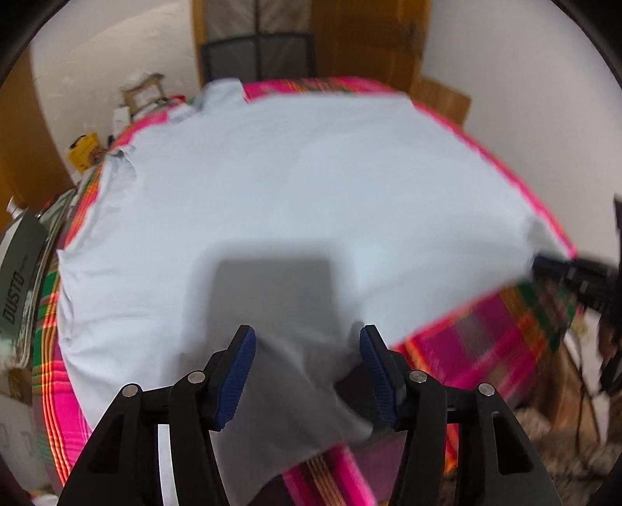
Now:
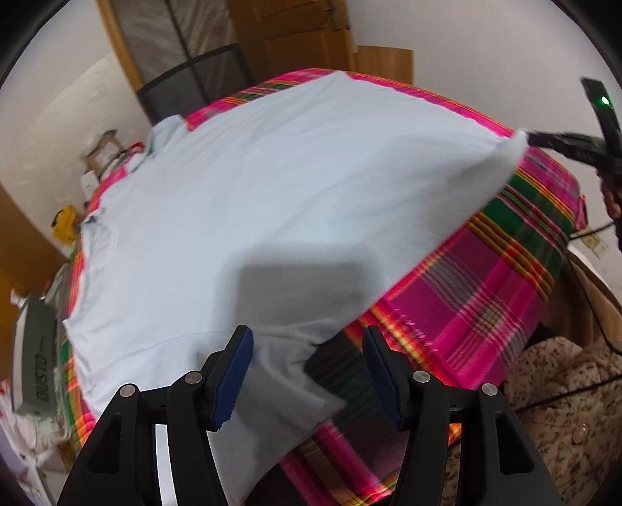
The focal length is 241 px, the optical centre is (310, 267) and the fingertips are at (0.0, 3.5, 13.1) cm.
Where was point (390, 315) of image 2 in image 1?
[419, 350]
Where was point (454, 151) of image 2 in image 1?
[496, 216]
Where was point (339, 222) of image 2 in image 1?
[377, 252]
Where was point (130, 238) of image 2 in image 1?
[154, 187]
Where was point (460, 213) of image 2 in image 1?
[492, 277]
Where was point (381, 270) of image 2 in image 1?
[415, 309]
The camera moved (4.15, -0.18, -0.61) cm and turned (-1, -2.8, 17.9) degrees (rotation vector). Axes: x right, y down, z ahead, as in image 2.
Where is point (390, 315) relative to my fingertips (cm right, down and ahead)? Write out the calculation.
Match in image 1: (419, 350)
Lens distortion: too large to triangulate
Depth by eye ≈ 13.9 cm
Right of the camera ≈ 4.8 cm
Down from the camera ≈ 2.9 cm
From the fingertips = (right, down, depth) − fingertips = (4.8, 2.9, 13.9) − (0.0, 3.5, 13.1) = (4.8, -0.6, 0.8) cm
Between the fingers? maybe
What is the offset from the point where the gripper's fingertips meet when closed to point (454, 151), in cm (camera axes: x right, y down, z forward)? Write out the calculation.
Match in image 1: (496, 216)
Lens distortion: too large to triangulate
Depth by eye ≈ 21.8 cm
Right of the camera ≈ 16.6 cm
Down from the camera ≈ -13.5 cm
From the fingertips = (right, down, depth) − fingertips = (16.6, -13.5, 21.8) − (0.0, 3.5, 13.1) = (16.6, -17.0, 8.7) cm
Between the fingers? no
